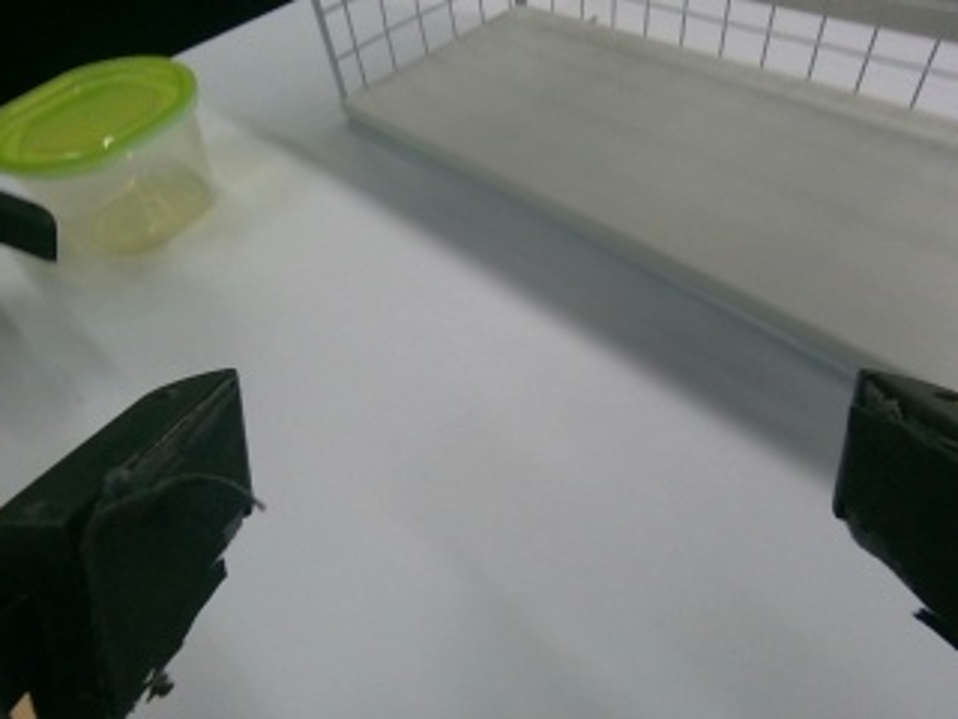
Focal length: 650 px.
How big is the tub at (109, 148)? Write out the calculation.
True size ≈ 10.2 cm
Opposite edges: (75, 69), (112, 255)
Size in pixels = √((112 − 75)² + (255 − 69)²) = 190 px
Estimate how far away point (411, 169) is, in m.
0.349
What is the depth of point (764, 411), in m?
0.225
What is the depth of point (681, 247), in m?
0.260
